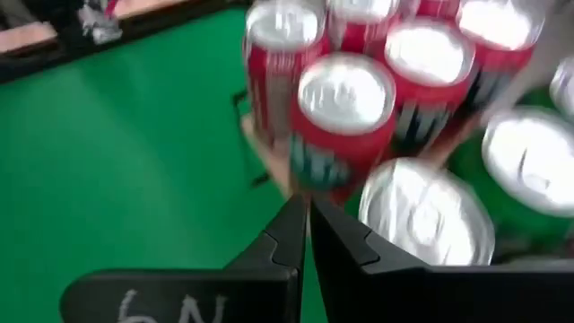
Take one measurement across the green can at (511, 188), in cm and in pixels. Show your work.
Physical size ≈ 7.5 cm
Opposite edges: (511, 111), (511, 252)
Apparent size = 252 - 111 = 141 px
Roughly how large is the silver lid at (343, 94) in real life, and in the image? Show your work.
Physical size ≈ 5.4 cm
Opposite edges: (298, 94), (395, 94)
Apparent size = 395 - 298 = 97 px
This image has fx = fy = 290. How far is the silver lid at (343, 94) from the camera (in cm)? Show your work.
Distance from the camera = focal length × physical size / apparent size = 290 × 5.4 / 97 = 16.1 cm
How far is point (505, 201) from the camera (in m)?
0.133
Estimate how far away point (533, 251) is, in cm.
15.6
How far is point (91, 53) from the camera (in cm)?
60.1
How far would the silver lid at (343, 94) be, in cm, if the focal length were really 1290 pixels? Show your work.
Distance from the camera = focal length × physical size / apparent size = 1290 × 5.4 / 97 = 71.8 cm
